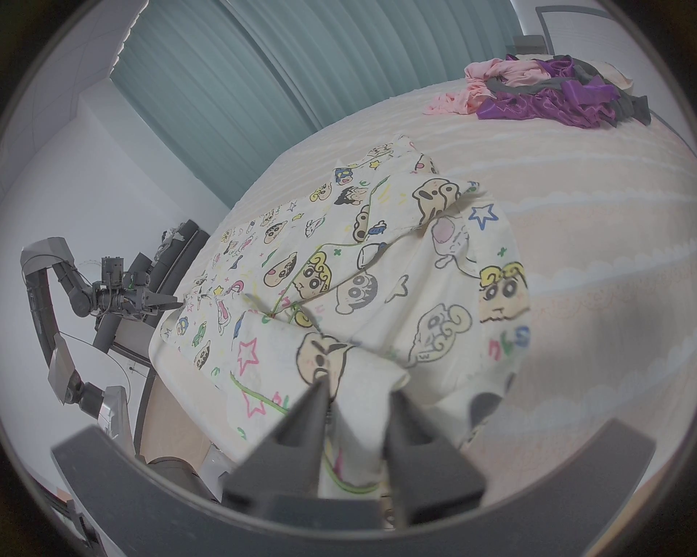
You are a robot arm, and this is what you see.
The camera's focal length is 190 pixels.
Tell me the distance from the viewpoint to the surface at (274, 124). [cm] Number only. 127.6
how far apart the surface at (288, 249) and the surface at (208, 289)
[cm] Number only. 22.9
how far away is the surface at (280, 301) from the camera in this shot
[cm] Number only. 17.0
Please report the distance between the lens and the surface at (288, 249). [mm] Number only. 241
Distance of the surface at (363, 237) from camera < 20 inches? Yes.
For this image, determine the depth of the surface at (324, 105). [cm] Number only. 110.6
